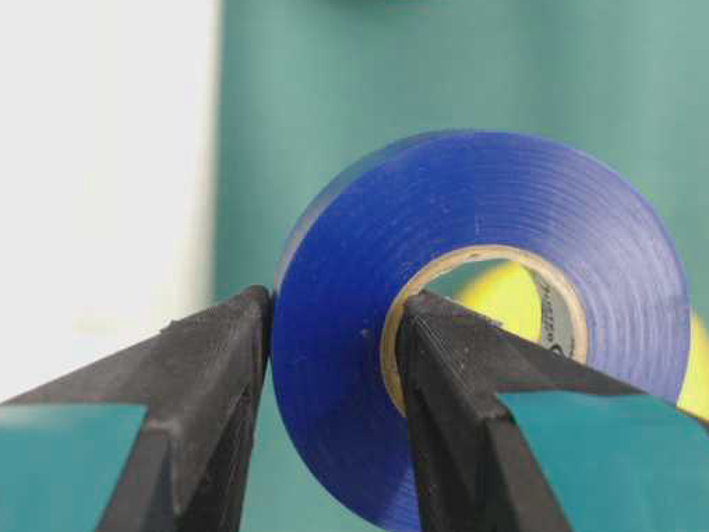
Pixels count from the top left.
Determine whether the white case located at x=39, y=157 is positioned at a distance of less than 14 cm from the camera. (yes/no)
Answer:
no
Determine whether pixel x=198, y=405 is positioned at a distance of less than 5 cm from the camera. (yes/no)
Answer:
no
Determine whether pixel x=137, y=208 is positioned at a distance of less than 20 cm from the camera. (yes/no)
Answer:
no
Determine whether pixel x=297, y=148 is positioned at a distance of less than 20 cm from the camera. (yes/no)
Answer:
no
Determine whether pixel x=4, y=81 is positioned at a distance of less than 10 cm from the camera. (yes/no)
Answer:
no
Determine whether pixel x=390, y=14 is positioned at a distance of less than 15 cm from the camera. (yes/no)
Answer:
no
